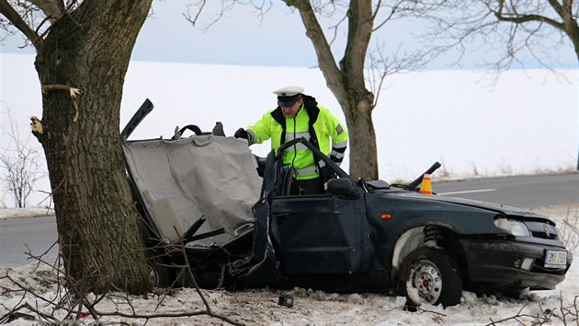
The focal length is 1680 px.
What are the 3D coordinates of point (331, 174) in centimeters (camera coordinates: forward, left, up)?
(1618, -40, -11)

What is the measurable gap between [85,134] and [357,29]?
15904 mm

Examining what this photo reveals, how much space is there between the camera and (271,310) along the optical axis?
1304 cm

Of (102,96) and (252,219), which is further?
(252,219)

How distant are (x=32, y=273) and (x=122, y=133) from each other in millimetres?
1611

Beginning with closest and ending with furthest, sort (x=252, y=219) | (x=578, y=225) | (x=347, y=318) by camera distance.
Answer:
(x=347, y=318), (x=252, y=219), (x=578, y=225)

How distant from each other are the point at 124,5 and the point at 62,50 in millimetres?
610

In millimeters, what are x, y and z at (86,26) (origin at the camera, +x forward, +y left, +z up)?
(13439, 1617, 1089)

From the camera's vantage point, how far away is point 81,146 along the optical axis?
44.4ft

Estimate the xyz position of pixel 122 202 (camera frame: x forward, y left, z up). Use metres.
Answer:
(13.89, 1.38, -0.32)

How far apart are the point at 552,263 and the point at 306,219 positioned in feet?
7.03

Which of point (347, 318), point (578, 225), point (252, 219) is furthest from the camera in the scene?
point (578, 225)

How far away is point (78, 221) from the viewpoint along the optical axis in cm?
1358

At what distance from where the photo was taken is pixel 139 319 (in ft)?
39.9

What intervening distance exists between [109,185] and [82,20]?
1.36m

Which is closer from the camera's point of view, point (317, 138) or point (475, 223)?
point (475, 223)

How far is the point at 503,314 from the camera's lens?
13.6 metres

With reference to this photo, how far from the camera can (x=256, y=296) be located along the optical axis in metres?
14.5

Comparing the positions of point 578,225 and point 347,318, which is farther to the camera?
point 578,225

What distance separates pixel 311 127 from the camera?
1658 centimetres

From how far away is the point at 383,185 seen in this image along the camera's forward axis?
15.2 m

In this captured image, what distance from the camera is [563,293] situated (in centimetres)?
1587

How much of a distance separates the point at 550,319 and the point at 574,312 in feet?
2.57
